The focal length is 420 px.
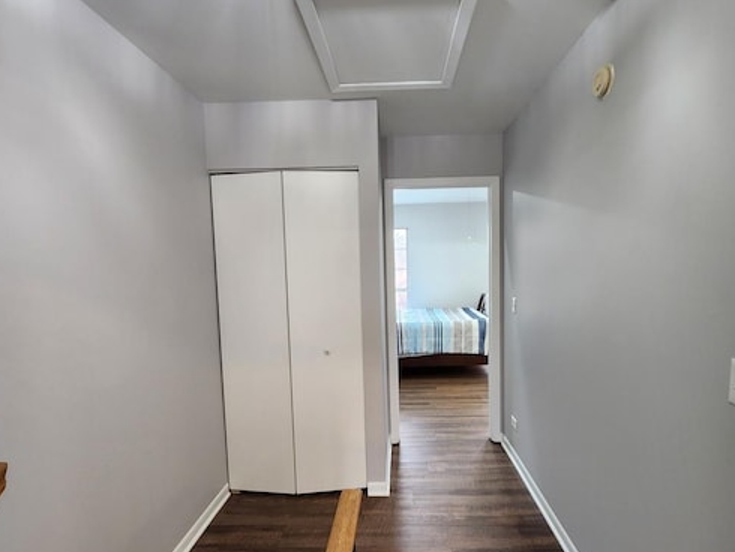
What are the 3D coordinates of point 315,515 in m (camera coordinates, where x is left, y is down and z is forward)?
(0.30, 1.42, 2.41)

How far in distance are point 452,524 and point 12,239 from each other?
233 centimetres

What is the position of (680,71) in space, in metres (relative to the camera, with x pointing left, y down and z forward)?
(-0.90, -0.58, 1.18)

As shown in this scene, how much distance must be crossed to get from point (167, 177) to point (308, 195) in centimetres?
75

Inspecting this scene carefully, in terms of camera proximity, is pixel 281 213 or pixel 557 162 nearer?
pixel 557 162

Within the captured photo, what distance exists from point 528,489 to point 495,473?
11.1 inches

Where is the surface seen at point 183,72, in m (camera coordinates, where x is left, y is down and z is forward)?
(0.90, -1.00, 2.19)

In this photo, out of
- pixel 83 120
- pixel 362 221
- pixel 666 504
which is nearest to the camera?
pixel 666 504

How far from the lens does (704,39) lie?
1.09 m

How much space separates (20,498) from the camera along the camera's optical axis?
1270mm

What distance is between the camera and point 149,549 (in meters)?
1.85

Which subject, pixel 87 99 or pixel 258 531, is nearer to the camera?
pixel 87 99

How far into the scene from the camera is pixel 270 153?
100 inches

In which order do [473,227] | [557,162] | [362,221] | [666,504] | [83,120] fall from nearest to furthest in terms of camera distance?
1. [666,504]
2. [83,120]
3. [557,162]
4. [362,221]
5. [473,227]

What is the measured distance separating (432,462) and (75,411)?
89.7 inches

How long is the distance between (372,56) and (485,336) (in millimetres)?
3853

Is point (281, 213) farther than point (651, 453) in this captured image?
Yes

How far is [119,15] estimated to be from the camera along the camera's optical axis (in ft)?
5.62

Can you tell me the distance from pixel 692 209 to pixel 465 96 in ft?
5.40

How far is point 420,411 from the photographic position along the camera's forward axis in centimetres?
399

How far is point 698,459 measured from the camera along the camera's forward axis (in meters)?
1.09

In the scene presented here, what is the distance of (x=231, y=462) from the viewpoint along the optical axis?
8.71ft

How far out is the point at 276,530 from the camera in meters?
2.28
